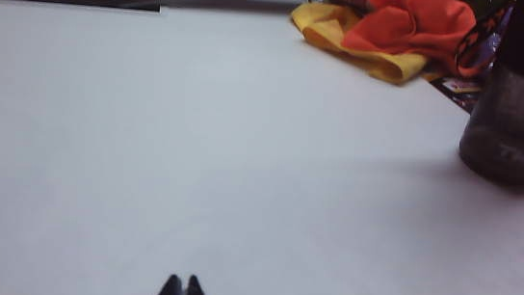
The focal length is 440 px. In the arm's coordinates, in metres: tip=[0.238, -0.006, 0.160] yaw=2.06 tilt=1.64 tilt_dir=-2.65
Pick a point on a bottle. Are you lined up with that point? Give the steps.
Bottle: at (492, 139)
Where the gripper would land if lowered vertically: below the image
Gap right in the image ≈ 0.247 m
Gap up in the image ≈ 0.265 m
Image right, in the arm's axes = (cos(yaw), sin(yaw)) = (cos(2.06), sin(2.06)) = (-0.470, 0.883)
Image up, in the arm's axes = (-sin(yaw), cos(yaw)) = (-0.883, -0.470)
Move = gap right × image right + gap up × image up = 0.247 × (-0.470, 0.883) + 0.265 × (-0.883, -0.470) = (-0.350, 0.094) m
New position = tip + move = (0.238, -0.006) + (-0.350, 0.094) = (-0.112, 0.088) m
Length of the move = √((-0.350)² + 0.094²) = 0.362 m
Lined up (within 0.02 m)? 0.362 ≥ 0.02, so no
